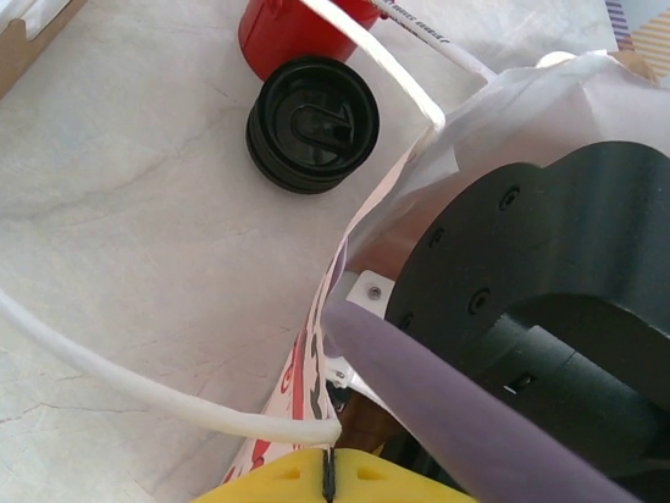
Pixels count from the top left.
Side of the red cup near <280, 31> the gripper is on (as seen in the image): right
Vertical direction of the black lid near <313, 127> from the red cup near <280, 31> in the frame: down
